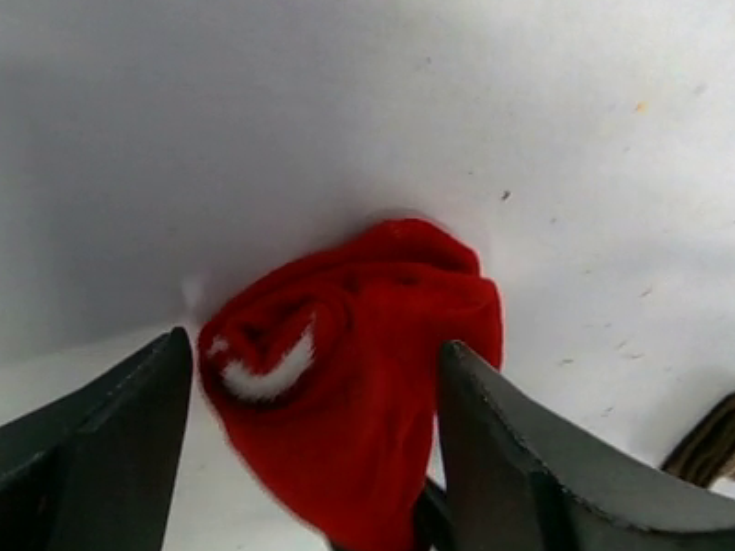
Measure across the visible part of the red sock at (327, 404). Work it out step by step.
Physical size: about 7.1 cm
Endpoints: (288, 506), (400, 220)
Size in pixels = sqrt((400 - 288)^2 + (506 - 220)^2) = 307 px
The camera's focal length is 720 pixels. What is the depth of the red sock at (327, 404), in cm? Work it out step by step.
Depth = focal length * physical size / size in pixels = 720 * 7.1 / 307 = 16.7 cm
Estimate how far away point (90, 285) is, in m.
0.141
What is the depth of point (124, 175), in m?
0.129
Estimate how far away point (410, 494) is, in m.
0.175
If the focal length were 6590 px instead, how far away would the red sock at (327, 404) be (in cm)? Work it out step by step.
Depth = focal length * physical size / size in pixels = 6590 * 7.1 / 307 = 152.4 cm
